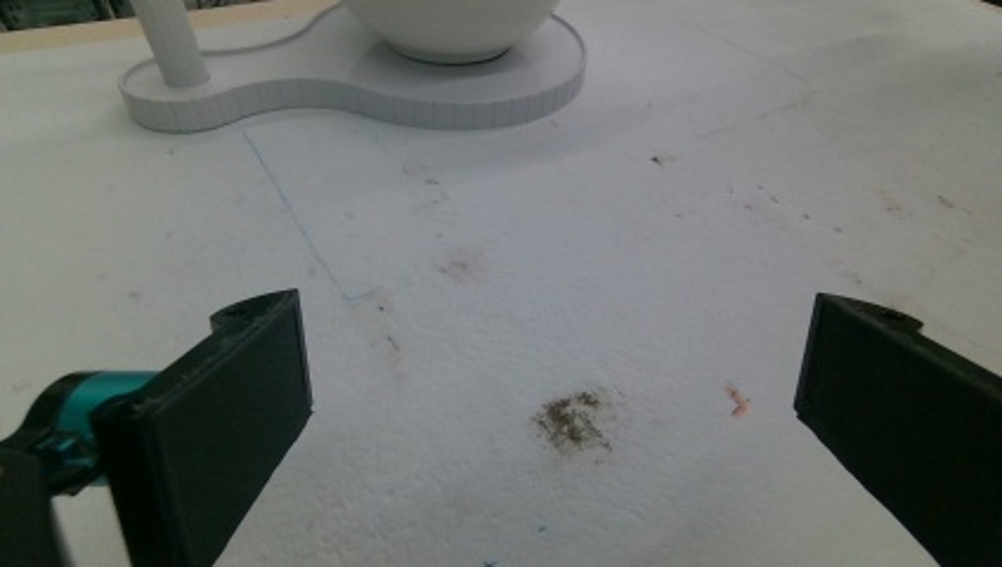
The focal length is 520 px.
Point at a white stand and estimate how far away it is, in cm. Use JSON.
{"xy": [329, 67], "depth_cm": 27.7}
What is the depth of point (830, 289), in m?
0.208
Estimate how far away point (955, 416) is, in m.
0.064
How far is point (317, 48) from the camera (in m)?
0.291
